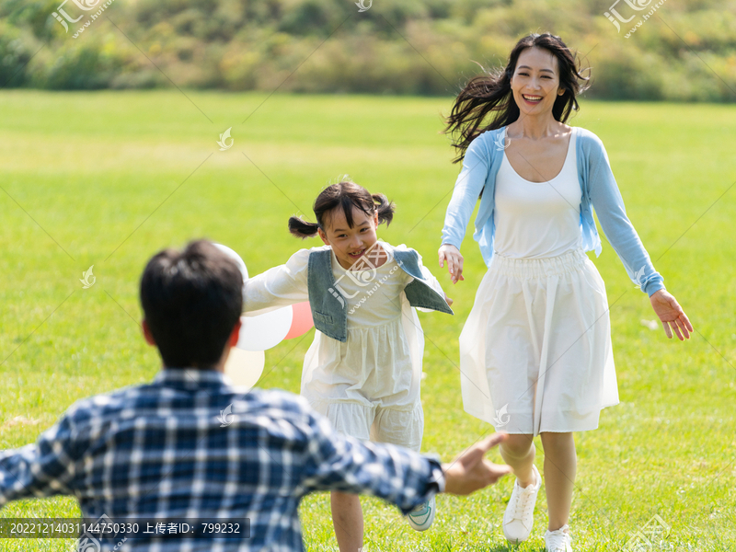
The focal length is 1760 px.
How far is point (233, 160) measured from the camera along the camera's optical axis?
44.7 meters

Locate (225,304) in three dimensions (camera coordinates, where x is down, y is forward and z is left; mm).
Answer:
(58, 3628, 294)

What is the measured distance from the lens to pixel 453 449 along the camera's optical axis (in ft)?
34.4

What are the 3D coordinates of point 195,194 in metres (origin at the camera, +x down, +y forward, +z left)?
(-1.55, 33.40, 3.28)

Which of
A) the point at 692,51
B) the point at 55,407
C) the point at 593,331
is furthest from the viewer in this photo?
the point at 692,51

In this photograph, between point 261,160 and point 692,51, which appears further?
point 692,51

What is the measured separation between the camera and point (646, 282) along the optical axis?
701cm

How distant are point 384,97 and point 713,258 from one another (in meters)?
55.9

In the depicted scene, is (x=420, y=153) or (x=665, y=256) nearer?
(x=665, y=256)

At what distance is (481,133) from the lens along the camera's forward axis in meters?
7.53

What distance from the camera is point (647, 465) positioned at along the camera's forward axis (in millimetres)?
9784

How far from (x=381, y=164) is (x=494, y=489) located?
106 ft

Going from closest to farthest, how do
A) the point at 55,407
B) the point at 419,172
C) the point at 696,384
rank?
the point at 55,407 < the point at 696,384 < the point at 419,172

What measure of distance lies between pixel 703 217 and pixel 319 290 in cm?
2206

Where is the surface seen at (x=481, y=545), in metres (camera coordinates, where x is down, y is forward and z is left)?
(1.14, 7.45, -0.48)

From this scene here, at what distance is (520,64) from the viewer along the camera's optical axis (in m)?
7.33

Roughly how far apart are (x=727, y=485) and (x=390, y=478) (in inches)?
216

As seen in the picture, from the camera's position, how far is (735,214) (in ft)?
93.2

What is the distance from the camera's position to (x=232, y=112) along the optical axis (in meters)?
64.5

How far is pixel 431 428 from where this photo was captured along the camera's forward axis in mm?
11337

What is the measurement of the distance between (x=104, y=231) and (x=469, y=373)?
725 inches

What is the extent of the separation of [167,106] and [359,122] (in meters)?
13.4

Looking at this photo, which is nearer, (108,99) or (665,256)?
(665,256)
